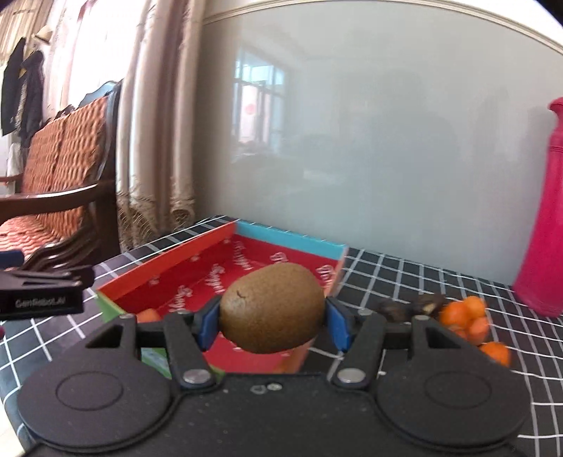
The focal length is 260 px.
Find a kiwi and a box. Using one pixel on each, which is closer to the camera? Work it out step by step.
Kiwi: at (272, 310), depth ≈ 11.0 cm
Box: at (196, 270), depth ≈ 31.8 cm
Compare the depths: 11.0 < 31.8
Closer to the camera: kiwi
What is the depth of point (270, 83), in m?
0.507
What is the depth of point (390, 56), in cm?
37.7
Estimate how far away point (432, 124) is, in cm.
38.5
